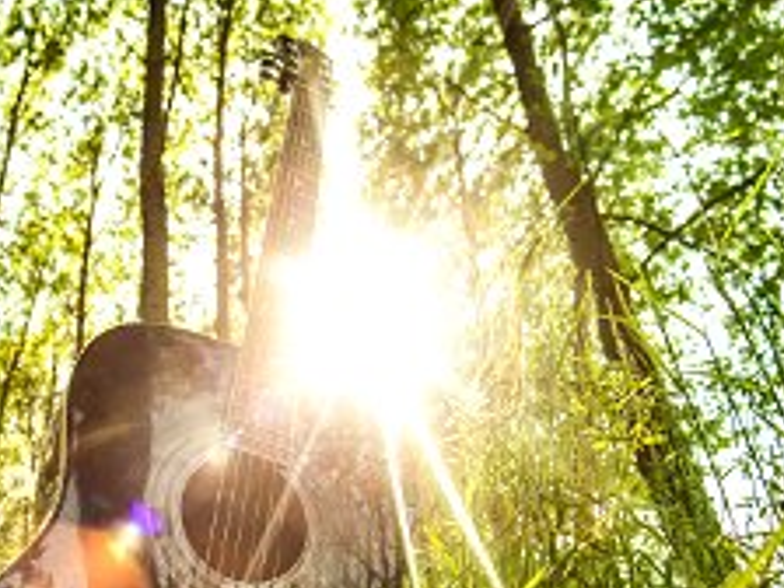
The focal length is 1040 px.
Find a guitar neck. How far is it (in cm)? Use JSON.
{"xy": [285, 222], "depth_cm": 151.8}
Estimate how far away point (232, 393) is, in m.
1.26
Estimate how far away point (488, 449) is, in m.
1.11
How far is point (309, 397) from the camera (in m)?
1.29
